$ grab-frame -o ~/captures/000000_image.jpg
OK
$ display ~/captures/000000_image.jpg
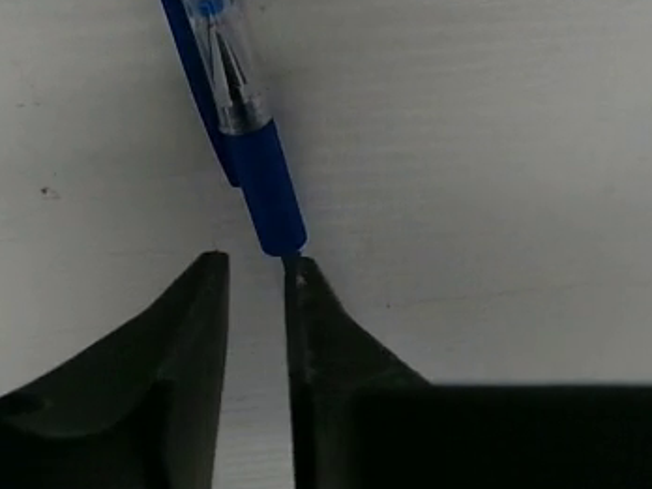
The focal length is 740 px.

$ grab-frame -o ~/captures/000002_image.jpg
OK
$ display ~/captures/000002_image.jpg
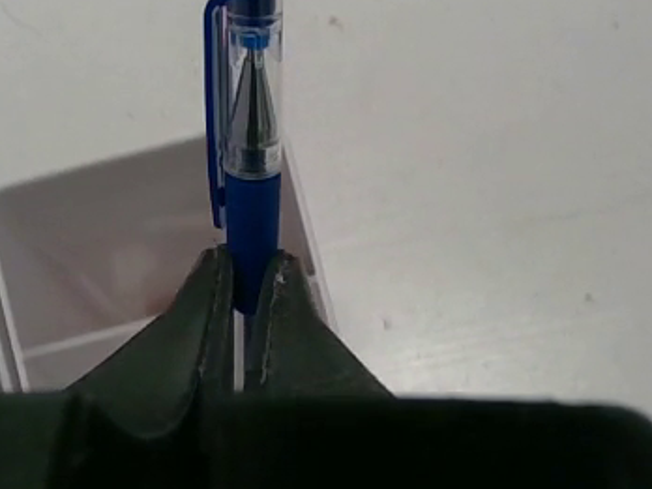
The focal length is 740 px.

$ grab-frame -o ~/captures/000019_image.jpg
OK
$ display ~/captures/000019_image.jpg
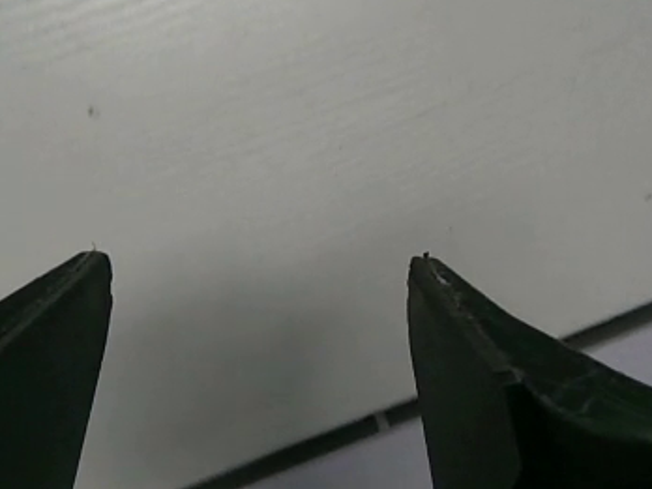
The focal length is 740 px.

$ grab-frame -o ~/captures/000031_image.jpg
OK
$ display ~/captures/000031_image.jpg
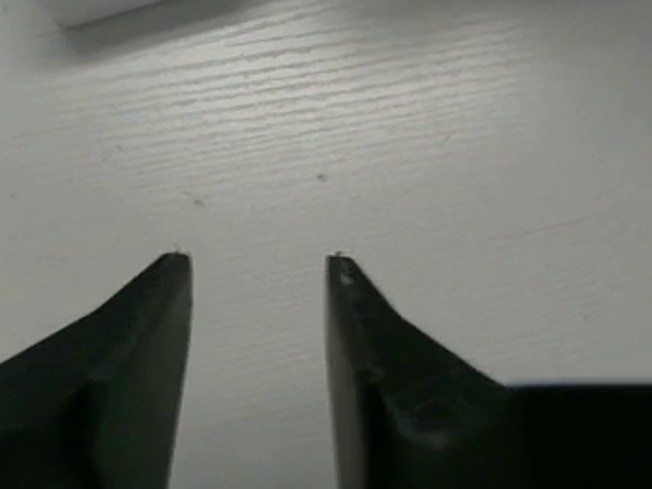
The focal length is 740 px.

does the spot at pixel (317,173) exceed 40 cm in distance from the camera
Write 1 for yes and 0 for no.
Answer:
0
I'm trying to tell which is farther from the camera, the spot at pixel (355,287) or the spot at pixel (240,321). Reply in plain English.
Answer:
the spot at pixel (240,321)
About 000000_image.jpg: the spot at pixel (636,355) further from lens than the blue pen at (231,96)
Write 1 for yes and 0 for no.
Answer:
1
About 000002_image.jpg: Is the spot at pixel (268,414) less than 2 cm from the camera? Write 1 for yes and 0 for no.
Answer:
0
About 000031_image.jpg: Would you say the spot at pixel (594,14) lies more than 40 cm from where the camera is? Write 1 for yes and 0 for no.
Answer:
0
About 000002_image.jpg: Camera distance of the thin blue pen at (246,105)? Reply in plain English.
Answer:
Roughly 12.1 cm from the viewpoint.
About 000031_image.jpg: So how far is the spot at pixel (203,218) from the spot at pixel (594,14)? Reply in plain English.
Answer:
It comes to 19.2 cm.
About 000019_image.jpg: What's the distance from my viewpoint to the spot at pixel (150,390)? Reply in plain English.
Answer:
25.7 cm, roughly.
